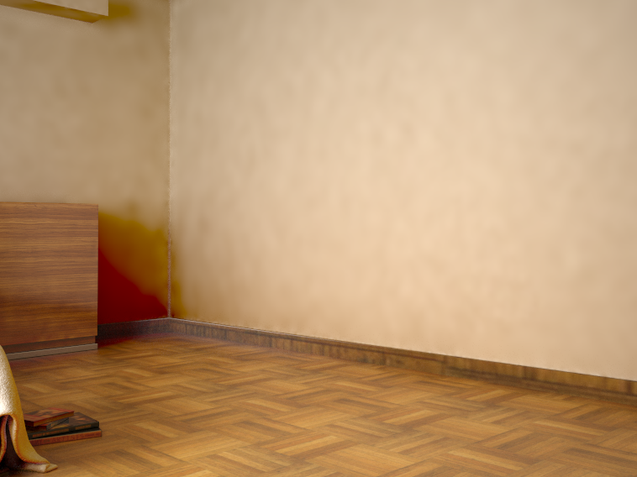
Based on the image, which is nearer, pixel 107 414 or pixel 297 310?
pixel 107 414

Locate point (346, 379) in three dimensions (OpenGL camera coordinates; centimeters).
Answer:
(14, -67, -362)

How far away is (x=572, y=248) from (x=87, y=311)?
2.89 m

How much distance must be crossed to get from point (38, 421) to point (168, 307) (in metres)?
2.93

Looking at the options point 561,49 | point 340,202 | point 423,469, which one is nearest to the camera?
point 423,469

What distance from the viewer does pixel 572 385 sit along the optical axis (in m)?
3.20

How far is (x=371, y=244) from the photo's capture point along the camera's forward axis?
403 cm

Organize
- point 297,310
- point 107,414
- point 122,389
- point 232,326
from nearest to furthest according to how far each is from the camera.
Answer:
point 107,414, point 122,389, point 297,310, point 232,326

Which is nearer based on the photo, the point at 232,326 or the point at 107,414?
the point at 107,414

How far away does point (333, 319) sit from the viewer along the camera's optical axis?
4.26m

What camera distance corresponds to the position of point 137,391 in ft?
11.1

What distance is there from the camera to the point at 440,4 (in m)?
3.67

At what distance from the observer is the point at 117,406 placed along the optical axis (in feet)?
10.2

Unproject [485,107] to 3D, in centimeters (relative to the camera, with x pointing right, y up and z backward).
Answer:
(79, 63, -349)

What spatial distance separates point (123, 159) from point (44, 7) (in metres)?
1.14

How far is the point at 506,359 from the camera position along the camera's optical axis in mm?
3440

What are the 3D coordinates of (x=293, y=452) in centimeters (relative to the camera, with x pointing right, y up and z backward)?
(-8, -68, -243)

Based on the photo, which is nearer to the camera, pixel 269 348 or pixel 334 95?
pixel 334 95

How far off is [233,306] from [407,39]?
2124 millimetres

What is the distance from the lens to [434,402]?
10.2 ft

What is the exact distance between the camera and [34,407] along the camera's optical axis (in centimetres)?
310

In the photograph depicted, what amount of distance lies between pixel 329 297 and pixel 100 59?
2381 millimetres

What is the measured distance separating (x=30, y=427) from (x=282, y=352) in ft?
6.62
